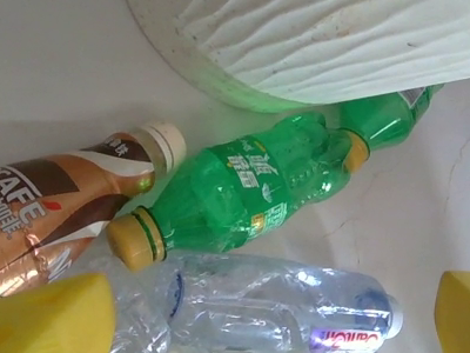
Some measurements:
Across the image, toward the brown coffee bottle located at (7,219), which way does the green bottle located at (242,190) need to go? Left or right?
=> left
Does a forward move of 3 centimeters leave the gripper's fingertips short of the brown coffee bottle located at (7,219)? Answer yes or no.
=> yes
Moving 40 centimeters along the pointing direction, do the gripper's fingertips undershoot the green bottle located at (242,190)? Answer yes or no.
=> no
